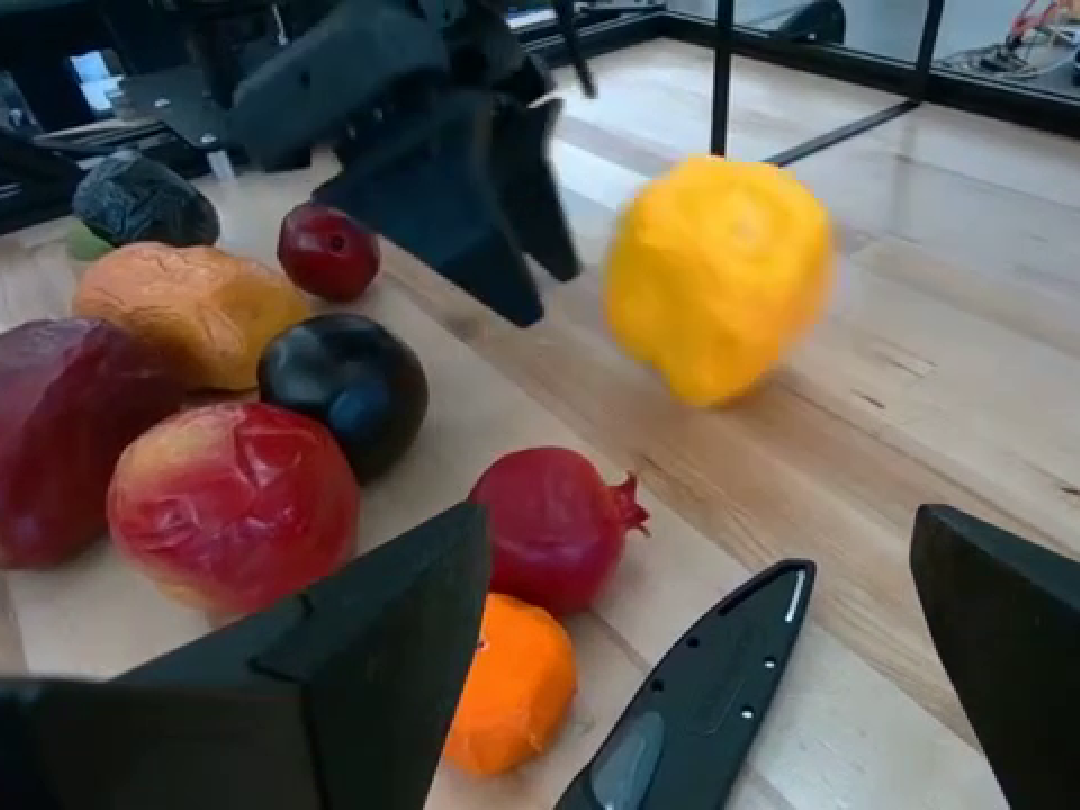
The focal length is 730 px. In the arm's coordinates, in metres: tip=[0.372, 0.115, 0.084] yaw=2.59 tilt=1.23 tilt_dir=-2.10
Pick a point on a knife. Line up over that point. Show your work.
Knife: at (667, 763)
Going straight down, the gripper lands at: (712, 780)
Offset right in the image ~ -0.009 m
Offset up in the image ~ 0.004 m
Image right, in the arm's axes = (cos(yaw), sin(yaw)) = (cos(2.59), sin(2.59)) = (-0.852, 0.524)
Image up, in the arm's axes = (-sin(yaw), cos(yaw)) = (-0.524, -0.852)
Move = offset right * image right + offset up * image up = -0.009 * (-0.852, 0.524) + 0.004 * (-0.524, -0.852) = (0.006, -0.008) m
Goal = tip + move = (0.372, 0.115) + (0.006, -0.008) = (0.378, 0.107) m
Length of the move = sqrt(0.006**2 + (-0.008)**2) = 0.010 m
Lined up to begin with (within 0.02 m)? 0.010 < 0.02, so yes
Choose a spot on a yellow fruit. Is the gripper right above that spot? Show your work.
Yellow fruit: at (721, 250)
Going straight down, the gripper lands at: (712, 780)
Offset right in the image ~ 0.014 m
Offset up in the image ~ 0.137 m
Image right, in the arm's axes = (cos(yaw), sin(yaw)) = (cos(2.59), sin(2.59)) = (-0.852, 0.524)
Image up, in the arm's axes = (-sin(yaw), cos(yaw)) = (-0.524, -0.852)
Move = offset right * image right + offset up * image up = 0.014 * (-0.852, 0.524) + 0.137 * (-0.524, -0.852) = (-0.084, -0.109) m
Goal = tip + move = (0.372, 0.115) + (-0.084, -0.109) = (0.288, 0.006) m
Length of the move = sqrt((-0.084)**2 + (-0.109)**2) = 0.138 m
Lined up (within 0.02 m)? 0.138 >= 0.02, so no
